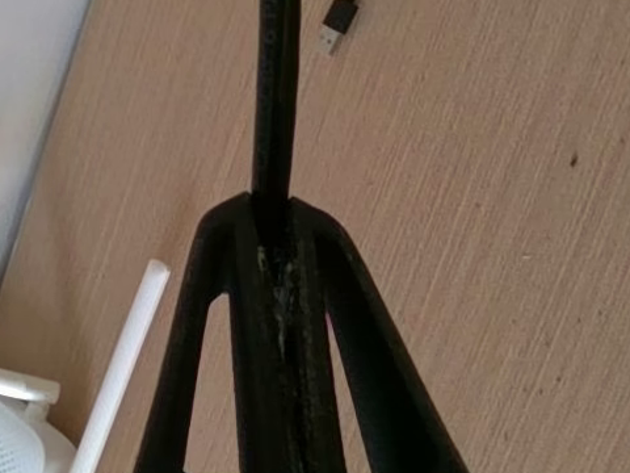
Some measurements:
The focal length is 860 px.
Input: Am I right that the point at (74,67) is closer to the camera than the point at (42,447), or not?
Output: no
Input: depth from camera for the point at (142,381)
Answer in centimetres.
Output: 46.7
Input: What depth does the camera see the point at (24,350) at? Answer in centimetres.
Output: 52.3
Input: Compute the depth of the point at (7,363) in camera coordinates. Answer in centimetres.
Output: 52.8
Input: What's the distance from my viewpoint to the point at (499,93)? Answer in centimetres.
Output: 40.2
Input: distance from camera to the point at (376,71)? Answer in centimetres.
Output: 43.2
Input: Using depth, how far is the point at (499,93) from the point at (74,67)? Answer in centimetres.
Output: 27.4
